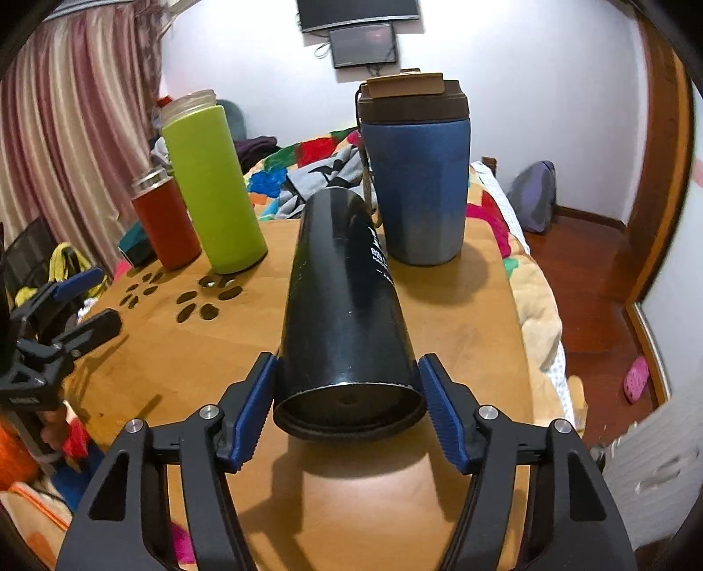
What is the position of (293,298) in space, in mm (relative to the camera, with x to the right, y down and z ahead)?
(-24, 3, 126)

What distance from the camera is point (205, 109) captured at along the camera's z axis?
0.166 metres

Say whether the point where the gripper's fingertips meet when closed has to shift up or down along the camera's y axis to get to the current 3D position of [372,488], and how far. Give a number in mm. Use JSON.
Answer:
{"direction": "down", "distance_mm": 56}

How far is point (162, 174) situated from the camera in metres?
0.237

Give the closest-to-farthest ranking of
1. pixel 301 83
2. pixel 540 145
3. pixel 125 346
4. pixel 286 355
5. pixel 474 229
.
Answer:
pixel 286 355, pixel 125 346, pixel 474 229, pixel 540 145, pixel 301 83

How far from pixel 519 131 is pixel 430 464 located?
190.5cm

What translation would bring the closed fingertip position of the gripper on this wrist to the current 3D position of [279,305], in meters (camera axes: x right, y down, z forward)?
(-0.053, -0.025, 0.081)

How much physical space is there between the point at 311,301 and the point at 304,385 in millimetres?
39

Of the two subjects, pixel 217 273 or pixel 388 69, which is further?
pixel 388 69

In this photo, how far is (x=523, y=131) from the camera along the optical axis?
1226 mm

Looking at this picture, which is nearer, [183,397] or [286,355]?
[286,355]

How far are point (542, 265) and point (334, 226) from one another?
4.778ft

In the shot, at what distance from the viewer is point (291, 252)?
0.271m

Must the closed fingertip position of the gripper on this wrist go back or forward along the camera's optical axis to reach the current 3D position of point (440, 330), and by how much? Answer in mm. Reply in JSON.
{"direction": "forward", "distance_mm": 41}

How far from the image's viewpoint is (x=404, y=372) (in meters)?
0.092

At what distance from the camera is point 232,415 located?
71mm

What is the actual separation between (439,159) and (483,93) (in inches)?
66.74

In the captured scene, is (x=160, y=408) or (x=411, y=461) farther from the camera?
(x=160, y=408)

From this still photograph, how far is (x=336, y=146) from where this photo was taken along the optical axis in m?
0.789

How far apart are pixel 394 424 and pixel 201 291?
0.736 ft

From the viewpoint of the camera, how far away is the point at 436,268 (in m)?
0.219

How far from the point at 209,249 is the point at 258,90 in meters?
1.929

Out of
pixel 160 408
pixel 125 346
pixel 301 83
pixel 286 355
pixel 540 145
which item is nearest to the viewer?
pixel 286 355

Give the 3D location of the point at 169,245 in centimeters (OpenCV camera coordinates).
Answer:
(-21.1, -5.6, 27.3)

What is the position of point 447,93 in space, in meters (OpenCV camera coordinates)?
(0.064, -0.124, 0.128)

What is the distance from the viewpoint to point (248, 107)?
5.176 ft

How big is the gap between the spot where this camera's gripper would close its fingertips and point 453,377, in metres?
0.063
